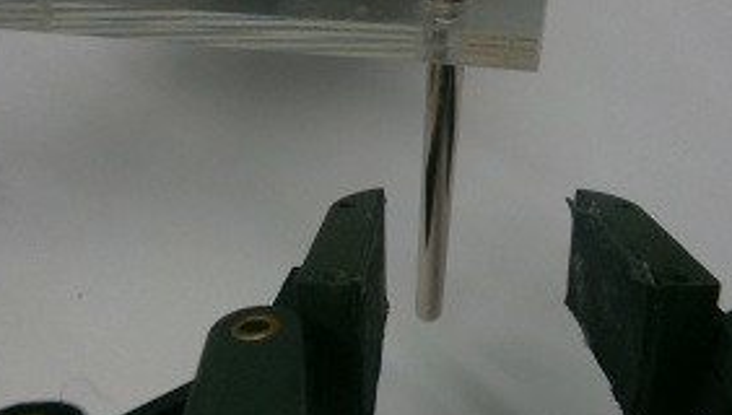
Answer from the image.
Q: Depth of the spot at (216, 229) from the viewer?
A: 18.7 centimeters
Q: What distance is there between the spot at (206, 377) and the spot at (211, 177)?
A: 14.7 centimeters
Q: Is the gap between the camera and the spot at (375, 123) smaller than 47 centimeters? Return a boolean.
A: true
